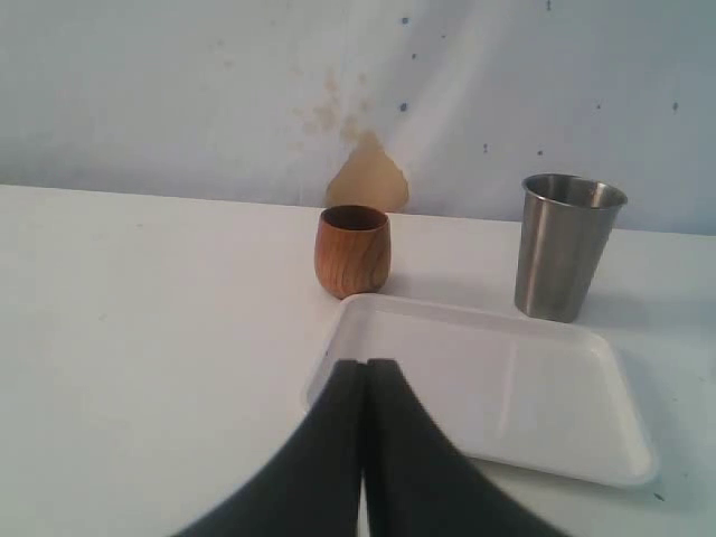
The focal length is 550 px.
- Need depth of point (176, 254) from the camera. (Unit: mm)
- Roughly 601 mm
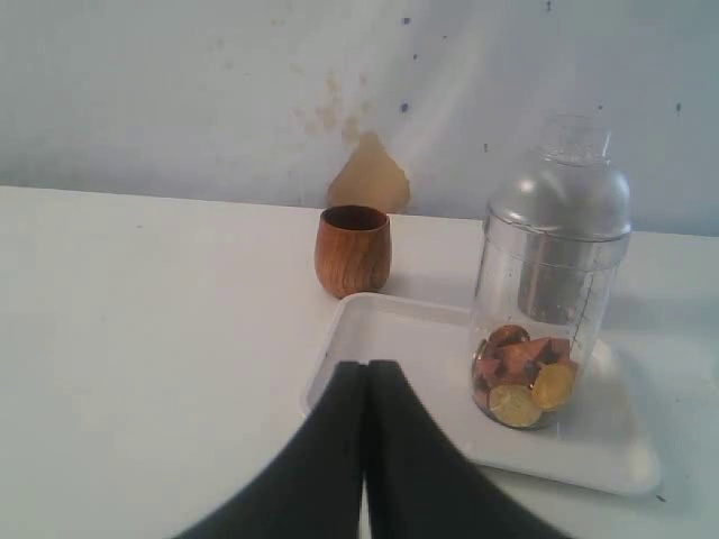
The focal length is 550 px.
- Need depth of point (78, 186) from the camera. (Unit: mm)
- Roughly 825 mm
